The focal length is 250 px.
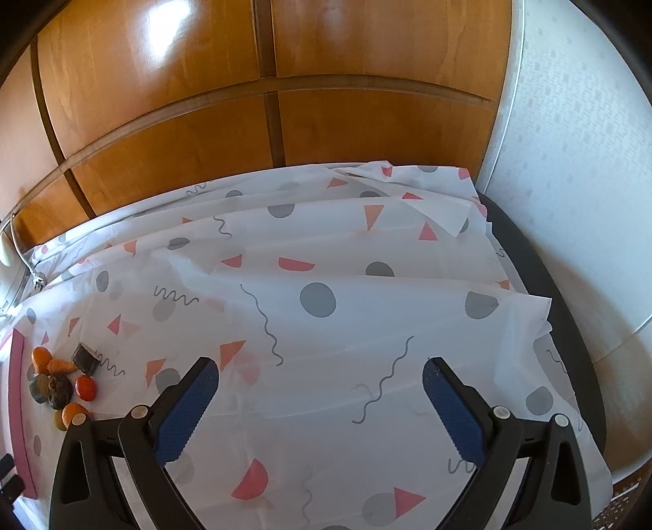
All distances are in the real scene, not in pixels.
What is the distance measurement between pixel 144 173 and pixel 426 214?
0.42 meters

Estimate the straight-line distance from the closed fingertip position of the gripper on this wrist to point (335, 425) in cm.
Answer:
8.5

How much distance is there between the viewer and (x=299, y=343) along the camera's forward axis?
0.21 metres

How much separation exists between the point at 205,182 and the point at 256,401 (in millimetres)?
325

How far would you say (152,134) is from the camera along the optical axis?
25.7 centimetres

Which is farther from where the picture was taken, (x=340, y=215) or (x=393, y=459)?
(x=340, y=215)

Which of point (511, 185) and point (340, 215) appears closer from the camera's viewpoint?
point (340, 215)

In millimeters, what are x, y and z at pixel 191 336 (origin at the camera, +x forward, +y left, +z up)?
(220, 127, -52)

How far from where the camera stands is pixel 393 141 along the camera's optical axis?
1.118 feet

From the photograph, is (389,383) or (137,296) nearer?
(389,383)

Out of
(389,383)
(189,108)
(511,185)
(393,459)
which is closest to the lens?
(393,459)

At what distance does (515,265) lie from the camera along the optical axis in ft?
0.88

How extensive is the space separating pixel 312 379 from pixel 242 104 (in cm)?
34.4

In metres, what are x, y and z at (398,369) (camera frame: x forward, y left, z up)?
(0.193, -0.065, -0.071)

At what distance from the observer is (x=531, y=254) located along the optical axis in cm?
28.4

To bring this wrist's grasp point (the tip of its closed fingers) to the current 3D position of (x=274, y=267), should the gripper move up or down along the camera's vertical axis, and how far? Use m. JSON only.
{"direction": "up", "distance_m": 0.054}

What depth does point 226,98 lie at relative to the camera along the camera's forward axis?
0.826 feet

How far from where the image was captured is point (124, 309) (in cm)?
23.8

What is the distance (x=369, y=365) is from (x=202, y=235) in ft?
0.76

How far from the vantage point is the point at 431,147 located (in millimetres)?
351

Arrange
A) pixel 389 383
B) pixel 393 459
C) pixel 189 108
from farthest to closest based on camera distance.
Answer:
pixel 189 108 → pixel 389 383 → pixel 393 459

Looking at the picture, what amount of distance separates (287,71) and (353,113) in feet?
0.37

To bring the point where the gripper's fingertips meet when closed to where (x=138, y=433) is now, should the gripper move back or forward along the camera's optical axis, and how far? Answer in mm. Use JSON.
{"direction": "back", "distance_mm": 78}

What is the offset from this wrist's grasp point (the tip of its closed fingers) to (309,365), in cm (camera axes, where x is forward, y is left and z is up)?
(7.3, 1.1, -3.1)

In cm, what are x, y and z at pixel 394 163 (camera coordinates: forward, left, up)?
(37.3, -12.3, 20.2)

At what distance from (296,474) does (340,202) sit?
27.3 cm

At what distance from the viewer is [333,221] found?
277 millimetres
